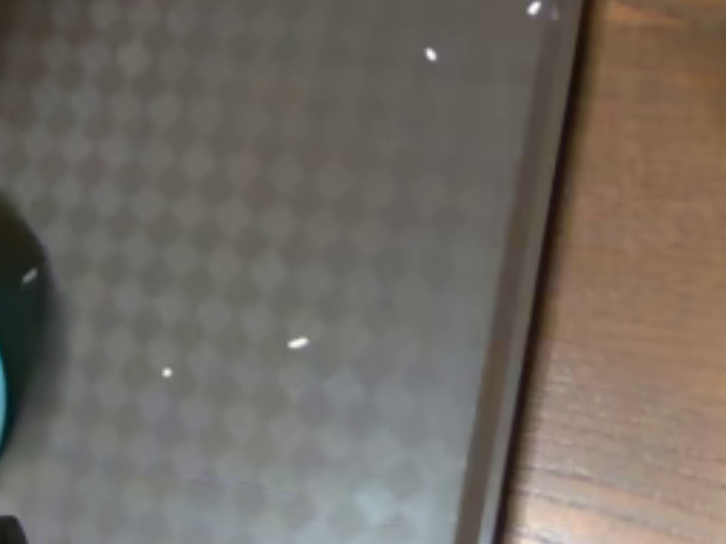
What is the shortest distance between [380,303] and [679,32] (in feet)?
0.444

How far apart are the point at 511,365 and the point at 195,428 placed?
117 millimetres

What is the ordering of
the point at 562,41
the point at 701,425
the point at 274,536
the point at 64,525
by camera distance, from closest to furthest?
the point at 701,425 → the point at 562,41 → the point at 274,536 → the point at 64,525

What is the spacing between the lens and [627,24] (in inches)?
11.83

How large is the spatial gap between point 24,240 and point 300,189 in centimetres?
11.5

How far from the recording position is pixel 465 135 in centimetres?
31.3

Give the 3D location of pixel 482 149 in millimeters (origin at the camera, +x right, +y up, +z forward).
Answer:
(41, 42, 311)

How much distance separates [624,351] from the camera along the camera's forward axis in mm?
293

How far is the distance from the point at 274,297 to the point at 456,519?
9.9 centimetres

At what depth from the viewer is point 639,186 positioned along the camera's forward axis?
0.295 metres

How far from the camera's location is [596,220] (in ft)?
0.982

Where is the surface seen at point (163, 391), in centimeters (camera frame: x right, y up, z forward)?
(-7.0, -4.3, 34.4)

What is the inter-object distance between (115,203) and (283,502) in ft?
0.419

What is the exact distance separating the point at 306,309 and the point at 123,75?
11.7 cm

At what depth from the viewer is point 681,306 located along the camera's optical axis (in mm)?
288

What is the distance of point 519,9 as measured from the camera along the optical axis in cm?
31.0

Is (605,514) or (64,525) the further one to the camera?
(64,525)

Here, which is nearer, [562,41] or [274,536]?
[562,41]

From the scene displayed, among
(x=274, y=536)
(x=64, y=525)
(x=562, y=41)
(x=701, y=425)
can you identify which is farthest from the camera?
(x=64, y=525)

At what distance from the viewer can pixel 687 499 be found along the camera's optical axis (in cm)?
28.3

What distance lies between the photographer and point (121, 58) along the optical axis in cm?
36.3

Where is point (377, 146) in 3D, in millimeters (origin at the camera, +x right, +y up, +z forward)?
(6, 44, 324)

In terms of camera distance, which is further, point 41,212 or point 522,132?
point 41,212
